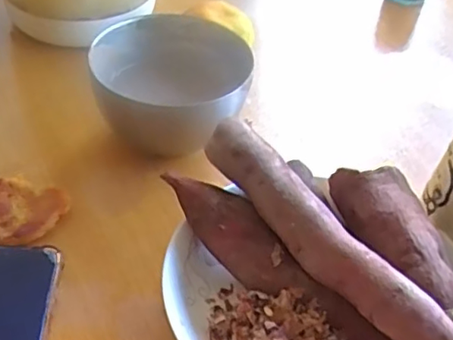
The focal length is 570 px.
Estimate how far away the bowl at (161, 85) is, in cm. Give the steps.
Edges: (89, 73), (253, 73)
Physical size ≈ 12.3 cm
Size in the image = 253 - 89 = 164 px
Distance from the camera = focal length * physical size / size in the image = 570 * 12.3 / 164 = 42.8 cm
